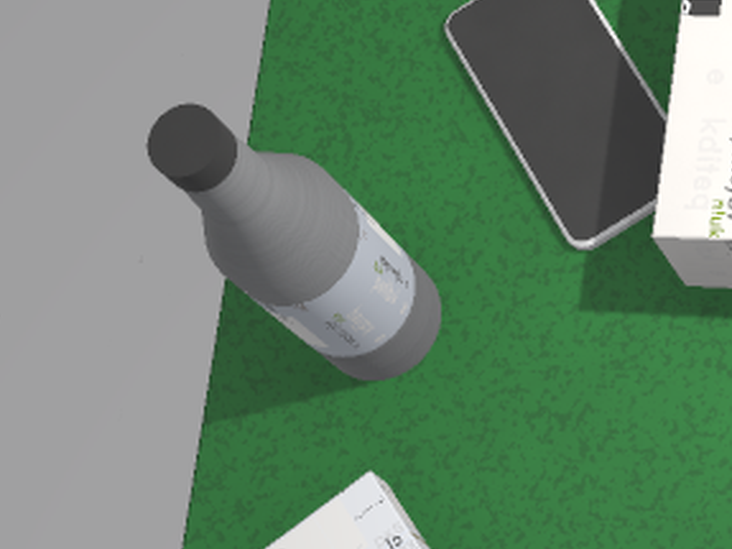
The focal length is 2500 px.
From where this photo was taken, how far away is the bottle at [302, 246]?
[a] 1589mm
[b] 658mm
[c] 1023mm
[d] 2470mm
[c] 1023mm

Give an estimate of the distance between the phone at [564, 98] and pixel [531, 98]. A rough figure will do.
16mm

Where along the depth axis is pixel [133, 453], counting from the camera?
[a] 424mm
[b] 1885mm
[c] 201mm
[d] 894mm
[b] 1885mm

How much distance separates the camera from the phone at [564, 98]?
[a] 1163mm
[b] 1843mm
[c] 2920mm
[a] 1163mm

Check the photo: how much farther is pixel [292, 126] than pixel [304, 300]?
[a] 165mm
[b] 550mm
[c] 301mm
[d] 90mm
[a] 165mm

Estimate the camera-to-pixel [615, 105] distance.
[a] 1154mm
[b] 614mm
[a] 1154mm

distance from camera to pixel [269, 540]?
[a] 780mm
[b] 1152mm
[b] 1152mm

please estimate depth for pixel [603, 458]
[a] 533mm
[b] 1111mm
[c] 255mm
[b] 1111mm

